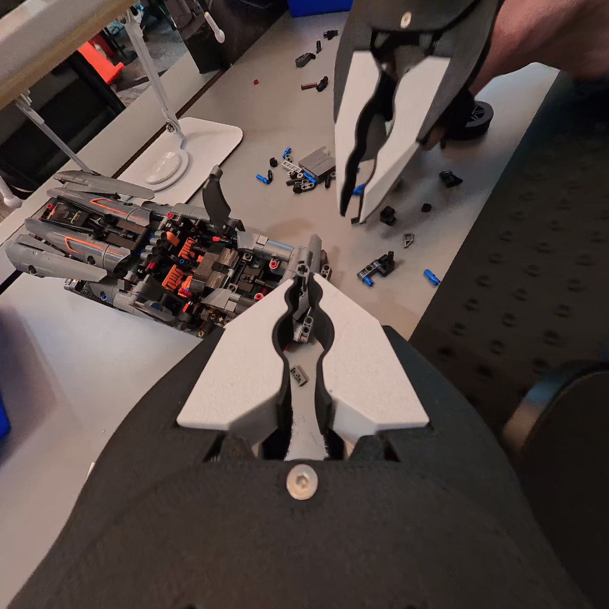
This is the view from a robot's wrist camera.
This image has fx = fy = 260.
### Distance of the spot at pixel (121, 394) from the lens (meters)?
About 0.247 meters.

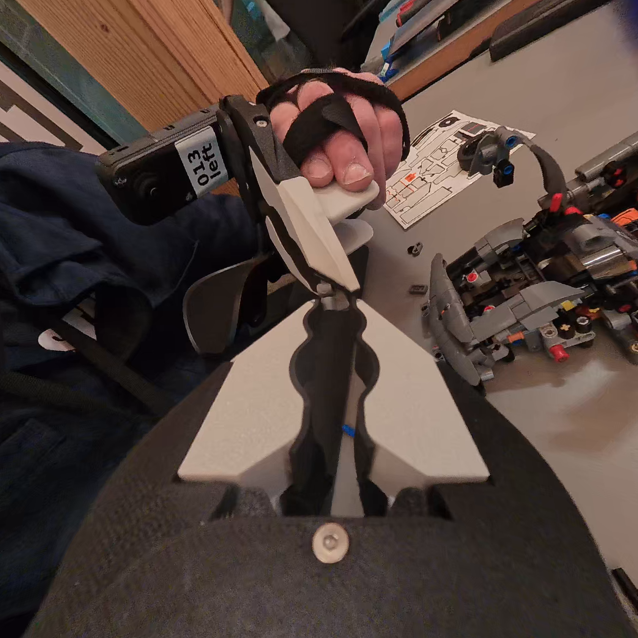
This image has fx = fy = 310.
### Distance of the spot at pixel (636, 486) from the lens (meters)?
About 0.130 meters.

